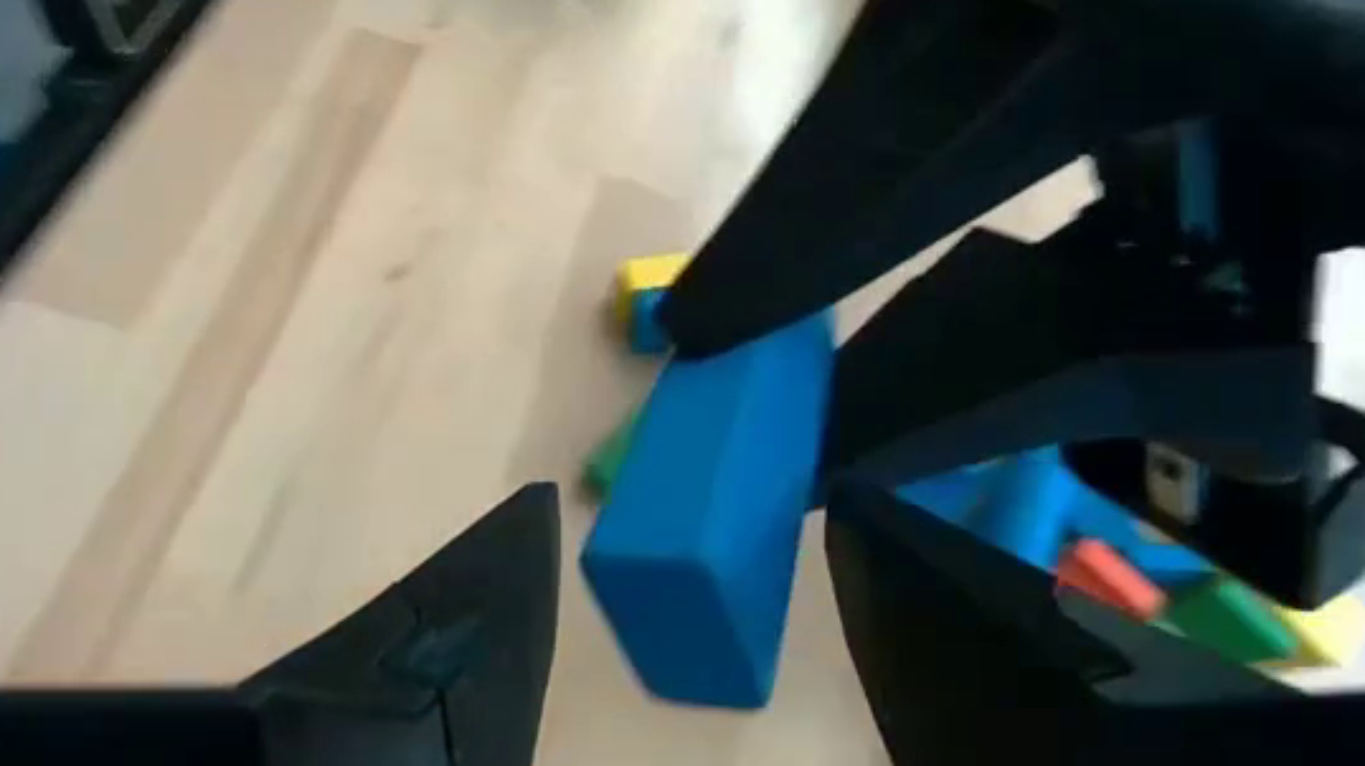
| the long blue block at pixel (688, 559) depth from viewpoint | 0.08 metres |
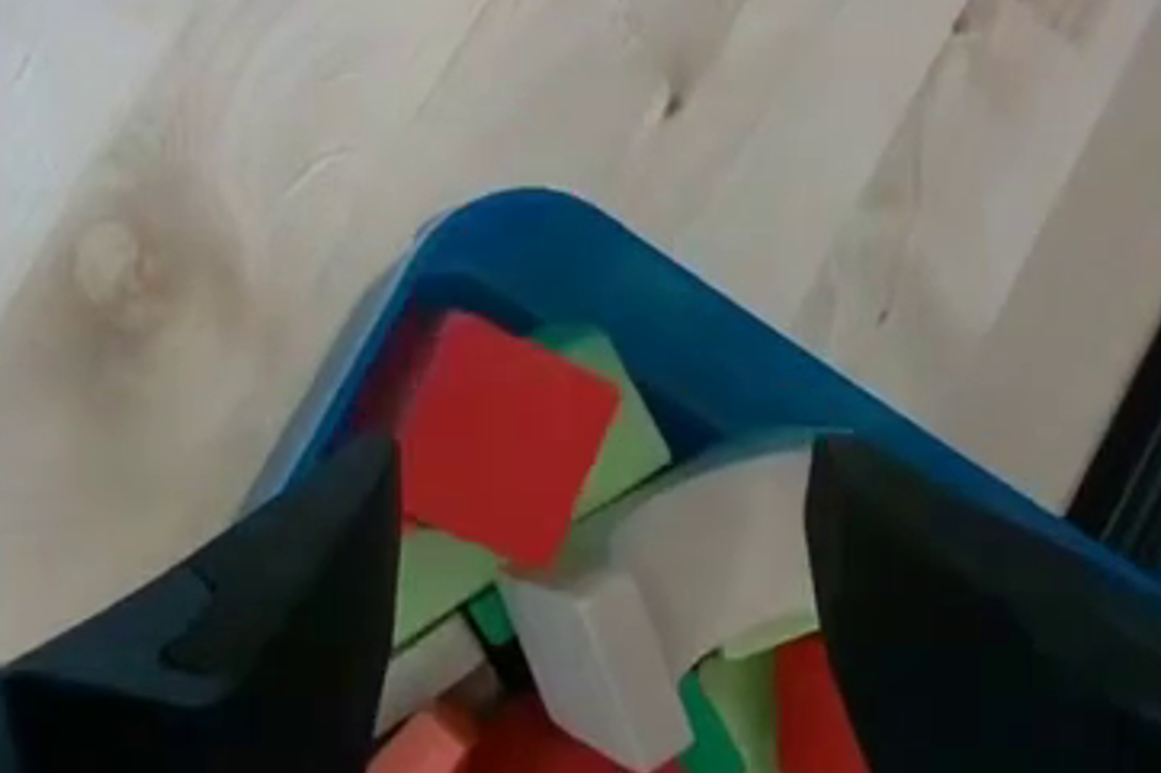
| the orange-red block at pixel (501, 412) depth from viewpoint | 0.15 metres |
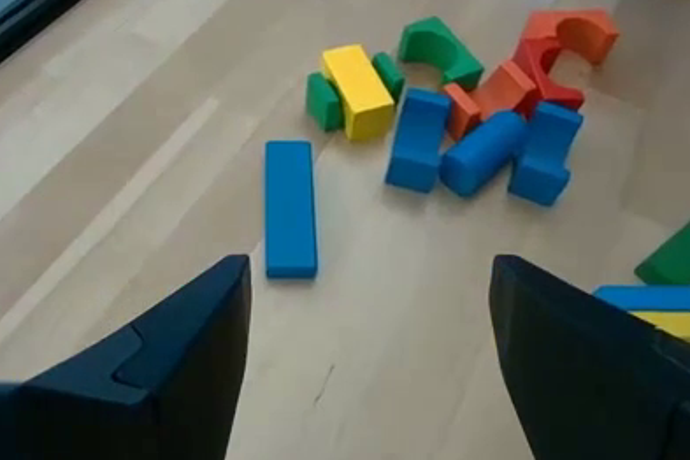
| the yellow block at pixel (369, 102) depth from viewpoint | 0.37 metres |
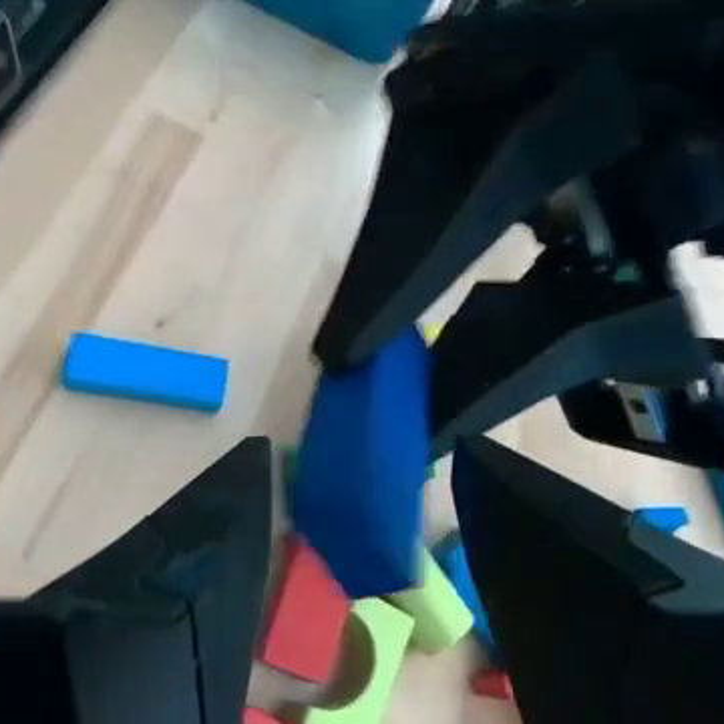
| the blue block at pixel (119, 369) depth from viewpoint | 0.30 metres |
